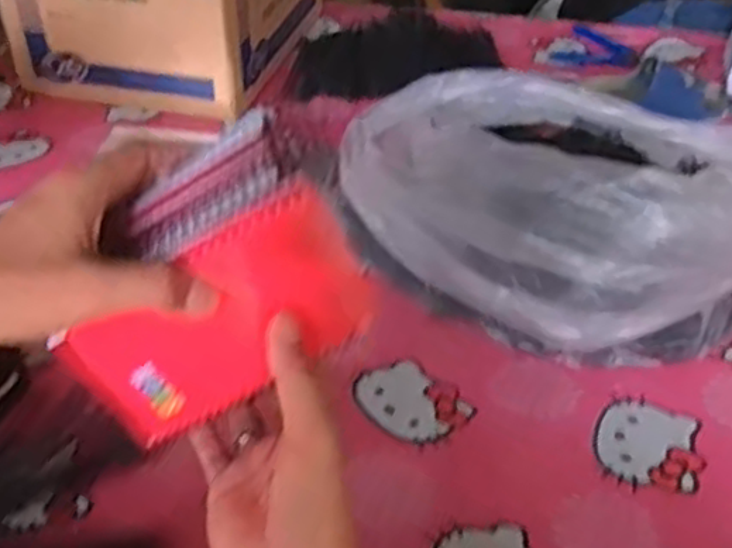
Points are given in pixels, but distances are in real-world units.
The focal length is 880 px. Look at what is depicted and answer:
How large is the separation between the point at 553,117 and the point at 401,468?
395 mm

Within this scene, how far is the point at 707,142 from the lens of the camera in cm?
81.4

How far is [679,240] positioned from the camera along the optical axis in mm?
639

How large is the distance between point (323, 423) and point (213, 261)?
0.09 meters

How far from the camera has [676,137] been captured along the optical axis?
2.685 ft

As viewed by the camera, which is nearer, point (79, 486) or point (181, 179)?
point (181, 179)

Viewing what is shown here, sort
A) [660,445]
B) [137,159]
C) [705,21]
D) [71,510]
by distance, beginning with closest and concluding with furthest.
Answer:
[137,159] → [71,510] → [660,445] → [705,21]

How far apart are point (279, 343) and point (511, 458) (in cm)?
30.1

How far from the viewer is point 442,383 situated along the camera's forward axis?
0.69m

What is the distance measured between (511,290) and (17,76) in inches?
27.99

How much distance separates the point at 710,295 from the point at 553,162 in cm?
15.9

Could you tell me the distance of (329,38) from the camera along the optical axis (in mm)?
1213

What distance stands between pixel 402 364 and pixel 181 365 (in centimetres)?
31.4

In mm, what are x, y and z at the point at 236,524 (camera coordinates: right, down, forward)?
(-60, 116, 401)

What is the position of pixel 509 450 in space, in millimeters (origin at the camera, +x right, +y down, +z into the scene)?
(103, 128, 644)

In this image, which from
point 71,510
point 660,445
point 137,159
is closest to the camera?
point 137,159

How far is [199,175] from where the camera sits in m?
0.42

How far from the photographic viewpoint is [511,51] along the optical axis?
1173 millimetres

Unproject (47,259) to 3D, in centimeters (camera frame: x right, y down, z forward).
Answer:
(-13.7, -0.6, 37.0)

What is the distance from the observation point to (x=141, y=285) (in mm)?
375

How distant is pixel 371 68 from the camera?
42.99 inches

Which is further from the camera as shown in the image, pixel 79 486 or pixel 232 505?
pixel 79 486

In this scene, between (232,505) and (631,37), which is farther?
(631,37)
